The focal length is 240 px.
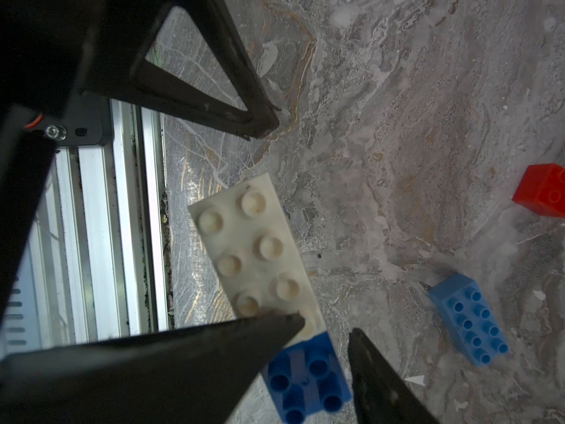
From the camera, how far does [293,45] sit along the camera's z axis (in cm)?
19.4

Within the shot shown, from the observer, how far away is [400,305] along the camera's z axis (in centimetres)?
21.6

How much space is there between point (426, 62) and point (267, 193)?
7.89 inches

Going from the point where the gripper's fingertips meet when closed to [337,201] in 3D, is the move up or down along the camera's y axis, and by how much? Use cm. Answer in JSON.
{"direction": "up", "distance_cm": 5.8}

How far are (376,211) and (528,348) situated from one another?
7.47 inches

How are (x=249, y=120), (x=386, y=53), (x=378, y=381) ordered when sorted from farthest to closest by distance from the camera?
1. (x=386, y=53)
2. (x=249, y=120)
3. (x=378, y=381)

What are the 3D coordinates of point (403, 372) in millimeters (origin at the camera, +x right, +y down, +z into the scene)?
(113, 140, 222)

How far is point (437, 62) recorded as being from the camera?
0.646 feet

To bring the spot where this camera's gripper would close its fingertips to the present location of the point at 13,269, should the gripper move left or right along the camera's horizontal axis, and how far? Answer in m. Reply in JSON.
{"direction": "left", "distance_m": 0.055}

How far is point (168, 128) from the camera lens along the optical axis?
0.20 meters

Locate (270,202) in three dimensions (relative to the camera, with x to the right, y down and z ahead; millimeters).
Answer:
(-5, -3, 88)

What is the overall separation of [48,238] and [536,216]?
1.411ft

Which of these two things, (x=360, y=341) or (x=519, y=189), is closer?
(x=360, y=341)

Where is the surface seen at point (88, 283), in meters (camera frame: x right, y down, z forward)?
(-0.173, 0.059, 0.212)

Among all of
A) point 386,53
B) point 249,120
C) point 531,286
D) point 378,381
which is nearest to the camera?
point 378,381

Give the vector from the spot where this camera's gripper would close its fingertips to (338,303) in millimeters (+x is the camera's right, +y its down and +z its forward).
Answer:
(50, 28, 119)

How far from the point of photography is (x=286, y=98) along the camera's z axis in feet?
0.65

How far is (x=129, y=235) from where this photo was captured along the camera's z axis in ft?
0.69

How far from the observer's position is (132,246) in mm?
210

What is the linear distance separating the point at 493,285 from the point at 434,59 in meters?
0.19

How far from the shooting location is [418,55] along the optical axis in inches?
7.72

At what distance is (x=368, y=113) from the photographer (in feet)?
0.66

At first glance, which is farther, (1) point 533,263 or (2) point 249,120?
(1) point 533,263

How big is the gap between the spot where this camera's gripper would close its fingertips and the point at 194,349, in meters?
0.05

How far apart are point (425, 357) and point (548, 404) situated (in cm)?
12.8

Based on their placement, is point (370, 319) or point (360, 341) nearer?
point (360, 341)
